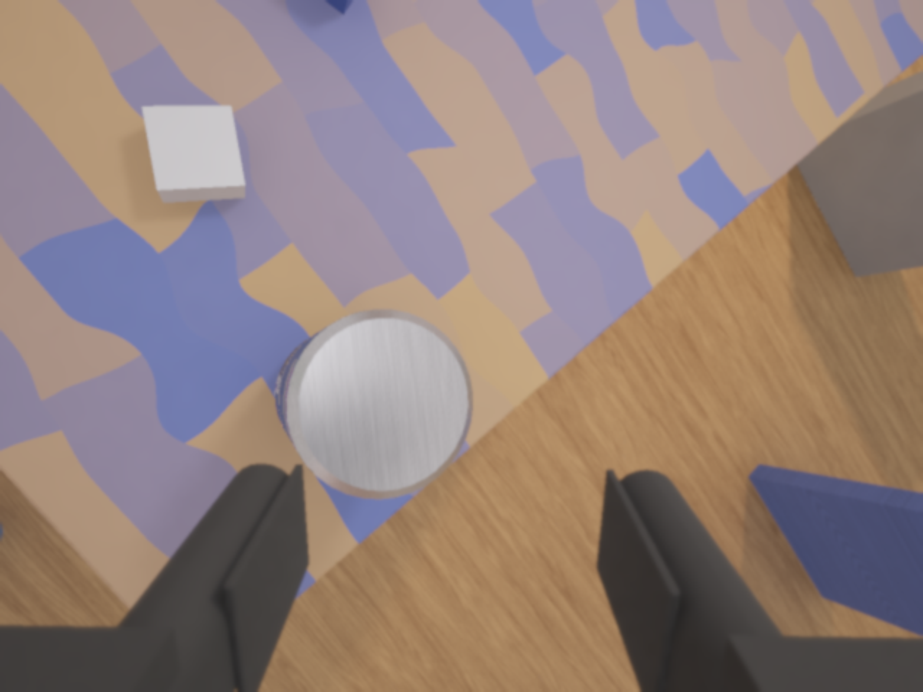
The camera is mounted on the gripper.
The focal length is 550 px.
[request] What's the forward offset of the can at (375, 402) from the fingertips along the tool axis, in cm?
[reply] 9.4 cm
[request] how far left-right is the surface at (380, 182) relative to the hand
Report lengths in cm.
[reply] 4.6 cm left
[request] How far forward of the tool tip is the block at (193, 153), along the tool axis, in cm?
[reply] 18.7 cm
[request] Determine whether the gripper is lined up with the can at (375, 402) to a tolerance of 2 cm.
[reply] no
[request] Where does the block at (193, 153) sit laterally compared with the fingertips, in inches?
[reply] 5.1 in left
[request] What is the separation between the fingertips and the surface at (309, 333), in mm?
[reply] 215 mm
